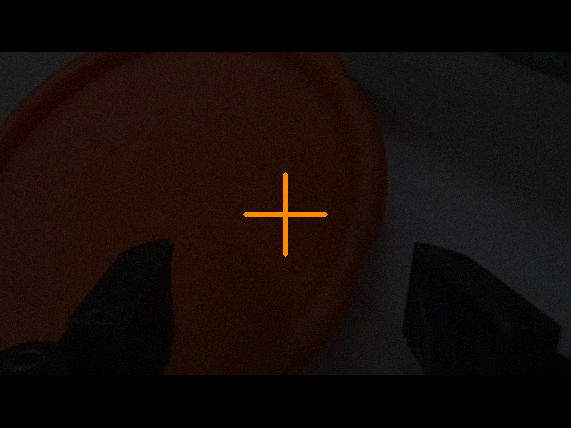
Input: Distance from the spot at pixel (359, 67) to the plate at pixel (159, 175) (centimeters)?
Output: around 8.1 centimetres
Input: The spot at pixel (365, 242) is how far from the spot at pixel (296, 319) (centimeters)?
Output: around 2.6 centimetres
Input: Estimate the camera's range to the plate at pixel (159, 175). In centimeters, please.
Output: around 15.9 centimetres
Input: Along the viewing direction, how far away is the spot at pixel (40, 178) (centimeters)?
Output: around 16.7 centimetres
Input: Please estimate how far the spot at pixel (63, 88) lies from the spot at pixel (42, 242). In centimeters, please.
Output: around 6.6 centimetres
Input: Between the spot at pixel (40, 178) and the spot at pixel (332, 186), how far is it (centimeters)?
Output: around 11.3 centimetres
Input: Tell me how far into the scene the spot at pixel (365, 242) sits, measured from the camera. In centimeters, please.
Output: around 11.5 centimetres
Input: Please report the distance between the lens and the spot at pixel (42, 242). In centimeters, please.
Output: around 15.4 centimetres
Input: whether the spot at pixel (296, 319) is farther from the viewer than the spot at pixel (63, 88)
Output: no
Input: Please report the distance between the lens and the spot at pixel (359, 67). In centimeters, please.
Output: around 16.8 centimetres
